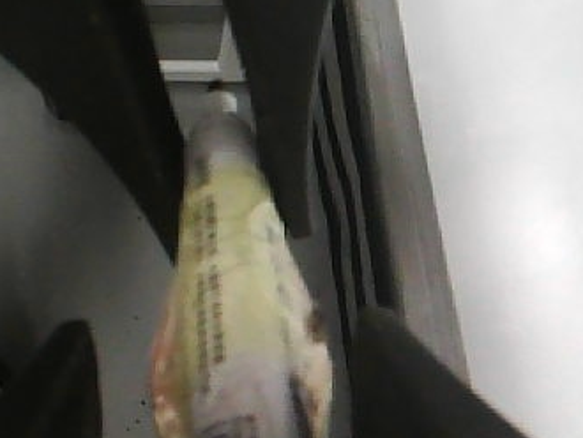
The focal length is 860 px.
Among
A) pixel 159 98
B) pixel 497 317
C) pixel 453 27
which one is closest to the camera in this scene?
pixel 159 98

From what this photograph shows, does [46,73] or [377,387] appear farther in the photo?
[46,73]

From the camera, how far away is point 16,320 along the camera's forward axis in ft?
3.715

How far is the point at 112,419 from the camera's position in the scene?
1099 millimetres

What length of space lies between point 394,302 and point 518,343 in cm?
5.0

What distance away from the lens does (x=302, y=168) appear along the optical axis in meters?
0.143

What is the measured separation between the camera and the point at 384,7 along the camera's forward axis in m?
0.360

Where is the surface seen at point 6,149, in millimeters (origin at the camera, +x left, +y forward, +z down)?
(414, 1227, -100)

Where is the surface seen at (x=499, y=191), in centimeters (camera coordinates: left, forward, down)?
(-7.2, 30.8, -1.0)

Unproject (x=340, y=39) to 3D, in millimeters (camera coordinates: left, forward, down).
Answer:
(-23, 403, -84)

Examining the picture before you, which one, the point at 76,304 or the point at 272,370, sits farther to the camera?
the point at 76,304

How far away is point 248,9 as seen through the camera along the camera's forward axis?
0.121 m

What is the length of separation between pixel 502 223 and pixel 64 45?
0.214 m

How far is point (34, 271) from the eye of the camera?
116.3 centimetres

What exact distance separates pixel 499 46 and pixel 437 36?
28mm

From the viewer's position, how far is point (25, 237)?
1.179 metres

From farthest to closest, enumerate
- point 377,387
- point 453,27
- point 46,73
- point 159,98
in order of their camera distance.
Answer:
point 453,27
point 159,98
point 46,73
point 377,387

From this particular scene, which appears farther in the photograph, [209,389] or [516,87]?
[516,87]

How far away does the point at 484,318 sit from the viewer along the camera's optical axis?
0.987 feet

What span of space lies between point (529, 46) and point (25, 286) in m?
0.961

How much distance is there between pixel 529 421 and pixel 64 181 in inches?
40.30

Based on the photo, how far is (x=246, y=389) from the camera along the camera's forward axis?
0.354 feet

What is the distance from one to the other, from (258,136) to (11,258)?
1.095 m
